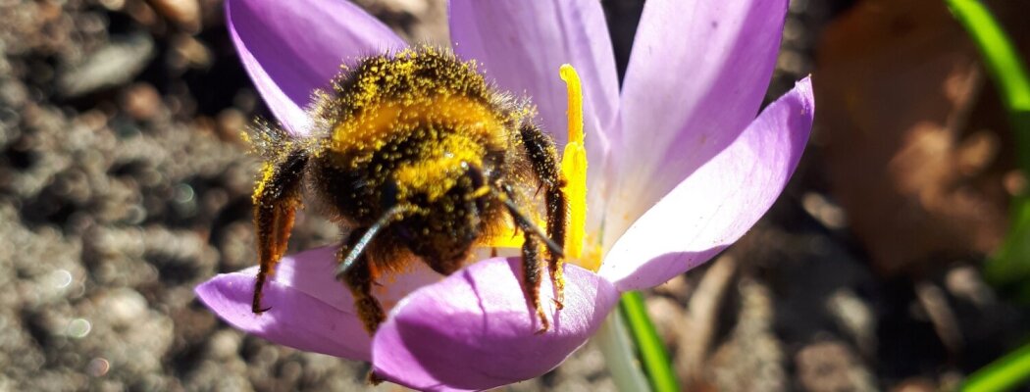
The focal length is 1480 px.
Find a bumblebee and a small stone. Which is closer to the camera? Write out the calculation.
Bumblebee: at (414, 173), depth: about 6.5 cm
Small stone: at (107, 66), depth: about 11.0 cm
Depths: 6.5 < 11.0
Closer: bumblebee
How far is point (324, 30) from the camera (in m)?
0.088
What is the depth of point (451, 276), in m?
0.068
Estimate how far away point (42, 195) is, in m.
0.104
